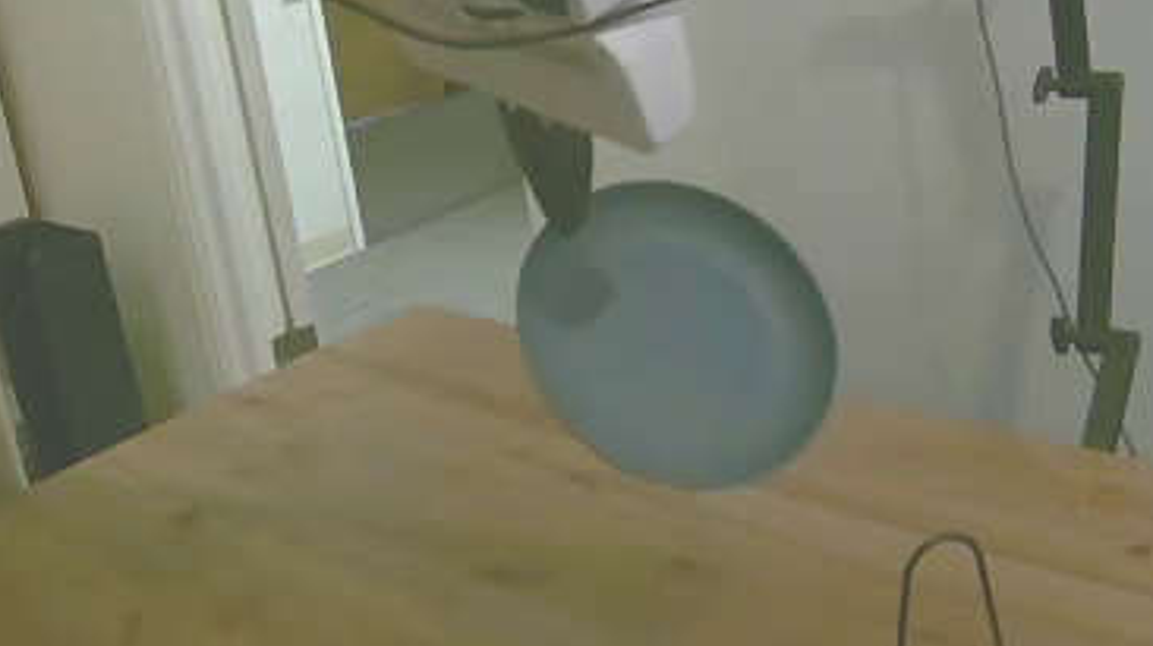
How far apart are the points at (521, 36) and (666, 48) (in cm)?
8.5
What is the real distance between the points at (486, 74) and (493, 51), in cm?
2.0
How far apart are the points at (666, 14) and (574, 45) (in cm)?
4.9
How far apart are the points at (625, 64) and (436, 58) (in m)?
0.163
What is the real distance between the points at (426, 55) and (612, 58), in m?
0.167
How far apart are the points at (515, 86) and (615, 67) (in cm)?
9.6
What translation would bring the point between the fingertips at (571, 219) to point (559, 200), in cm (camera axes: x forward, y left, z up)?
-2.4, 0.7, 1.2
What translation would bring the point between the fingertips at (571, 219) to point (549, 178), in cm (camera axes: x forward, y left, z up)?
-3.0, 1.2, 2.4
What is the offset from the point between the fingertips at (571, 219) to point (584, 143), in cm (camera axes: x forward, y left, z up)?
-4.3, -0.8, 4.4
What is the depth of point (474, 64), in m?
0.676
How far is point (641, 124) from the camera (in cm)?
59.7
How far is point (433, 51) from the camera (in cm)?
69.9
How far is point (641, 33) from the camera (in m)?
0.579
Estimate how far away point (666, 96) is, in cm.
59.6
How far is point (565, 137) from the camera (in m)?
0.671
